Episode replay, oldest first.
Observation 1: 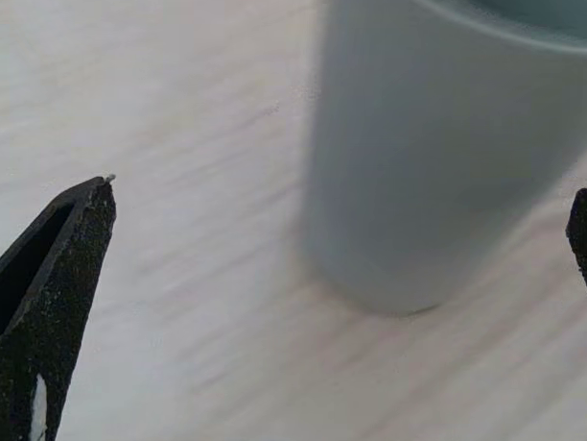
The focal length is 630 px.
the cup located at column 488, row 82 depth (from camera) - 116 mm
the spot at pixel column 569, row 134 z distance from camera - 130 mm
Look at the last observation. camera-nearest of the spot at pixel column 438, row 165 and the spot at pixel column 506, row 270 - The spot at pixel column 438, row 165
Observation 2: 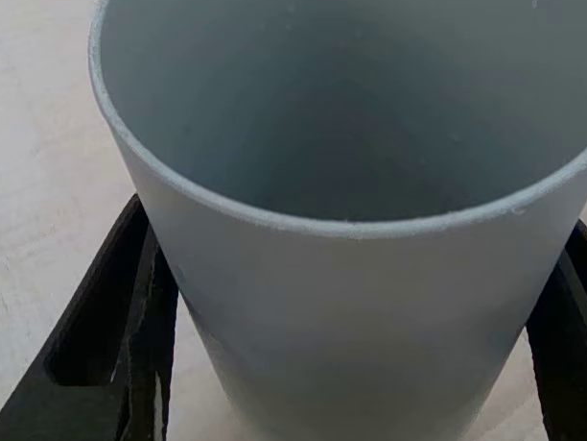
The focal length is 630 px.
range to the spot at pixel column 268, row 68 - 124 mm
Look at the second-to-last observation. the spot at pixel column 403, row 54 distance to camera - 121 mm
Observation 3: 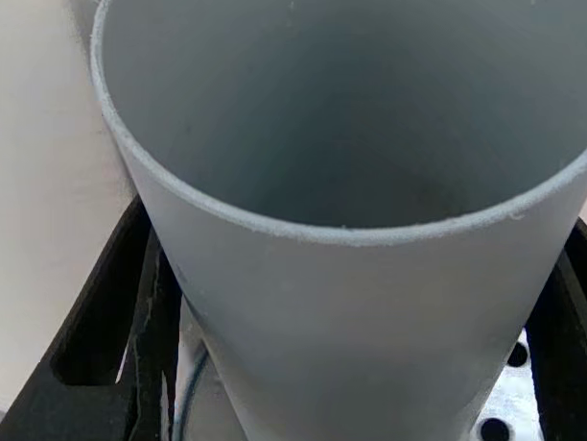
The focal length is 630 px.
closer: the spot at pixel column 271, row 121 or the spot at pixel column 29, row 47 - The spot at pixel column 29, row 47
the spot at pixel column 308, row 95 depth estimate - 134 mm
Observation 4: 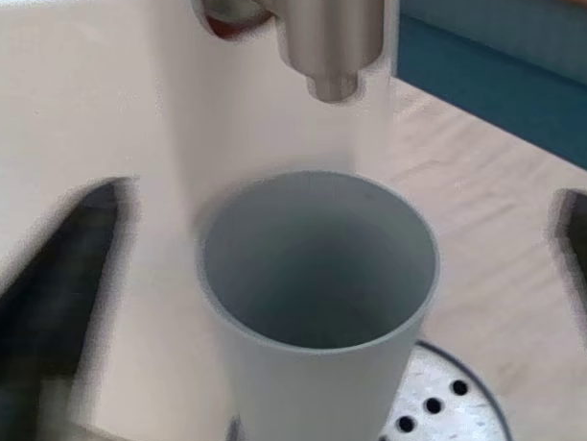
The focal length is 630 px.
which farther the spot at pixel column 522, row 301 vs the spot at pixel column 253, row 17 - The spot at pixel column 522, row 301
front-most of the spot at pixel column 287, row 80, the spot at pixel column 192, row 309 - The spot at pixel column 287, row 80
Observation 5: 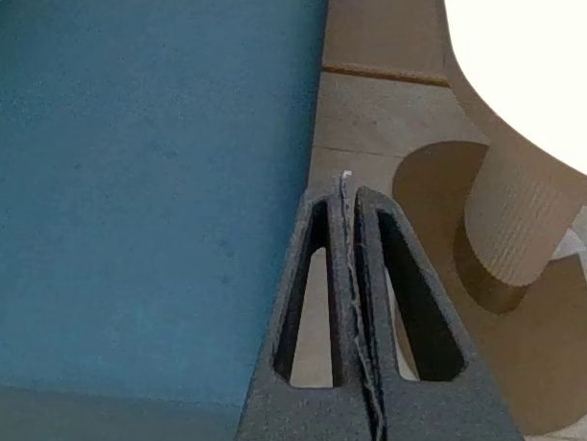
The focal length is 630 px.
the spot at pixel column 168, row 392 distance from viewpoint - 581 mm
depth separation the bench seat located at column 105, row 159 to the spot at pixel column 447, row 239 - 501 mm
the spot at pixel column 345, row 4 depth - 1603 mm
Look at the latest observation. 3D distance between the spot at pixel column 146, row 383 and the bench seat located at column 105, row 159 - 308 mm
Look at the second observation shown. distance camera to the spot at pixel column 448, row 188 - 140 mm
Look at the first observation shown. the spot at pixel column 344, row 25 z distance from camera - 130 mm
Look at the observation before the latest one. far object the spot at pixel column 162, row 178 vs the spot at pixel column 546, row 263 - The spot at pixel column 546, row 263
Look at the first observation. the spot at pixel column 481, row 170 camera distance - 138 mm
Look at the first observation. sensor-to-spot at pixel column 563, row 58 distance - 111 mm
